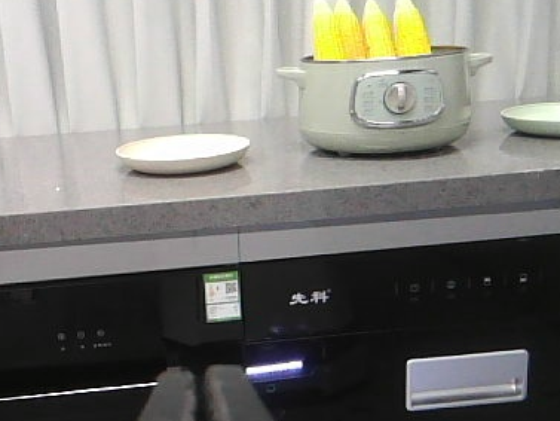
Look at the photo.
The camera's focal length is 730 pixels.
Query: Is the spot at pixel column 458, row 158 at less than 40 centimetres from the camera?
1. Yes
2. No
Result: 2
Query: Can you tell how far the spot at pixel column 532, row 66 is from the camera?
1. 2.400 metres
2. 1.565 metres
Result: 2
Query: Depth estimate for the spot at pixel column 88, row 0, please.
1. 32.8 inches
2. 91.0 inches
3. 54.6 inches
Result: 3
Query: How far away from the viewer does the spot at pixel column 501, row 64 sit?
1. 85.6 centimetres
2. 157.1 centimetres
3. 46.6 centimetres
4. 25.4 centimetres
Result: 2
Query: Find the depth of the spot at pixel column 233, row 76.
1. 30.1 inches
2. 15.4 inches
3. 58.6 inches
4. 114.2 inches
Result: 3
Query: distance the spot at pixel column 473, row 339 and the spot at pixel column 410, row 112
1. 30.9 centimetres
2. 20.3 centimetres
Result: 1
